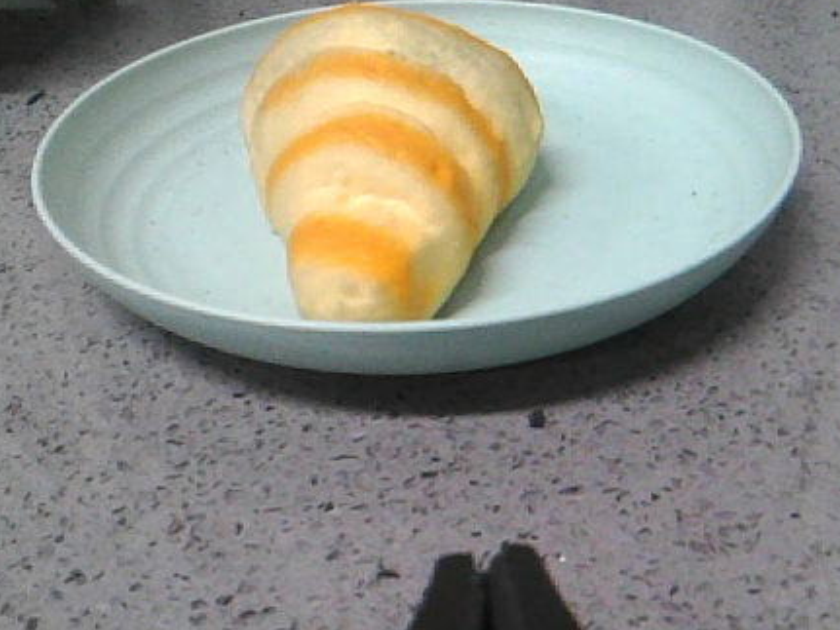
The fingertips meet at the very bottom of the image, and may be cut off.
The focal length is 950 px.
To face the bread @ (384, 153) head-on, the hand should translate 2.5cm left and 3.8cm up.
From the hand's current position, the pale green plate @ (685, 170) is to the right.
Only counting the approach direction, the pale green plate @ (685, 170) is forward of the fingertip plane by 18.5cm.
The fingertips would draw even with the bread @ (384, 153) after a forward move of 12.9cm.
